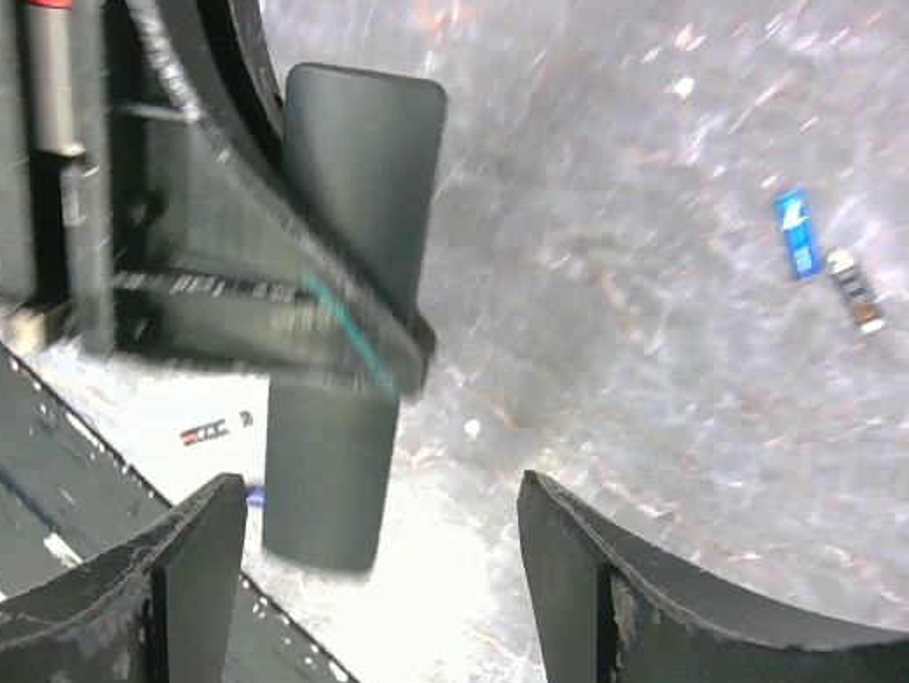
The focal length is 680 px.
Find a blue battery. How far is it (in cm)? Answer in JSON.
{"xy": [805, 259], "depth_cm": 33.0}
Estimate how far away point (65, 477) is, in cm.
40.5
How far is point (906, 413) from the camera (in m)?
0.33
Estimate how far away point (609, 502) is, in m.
0.36
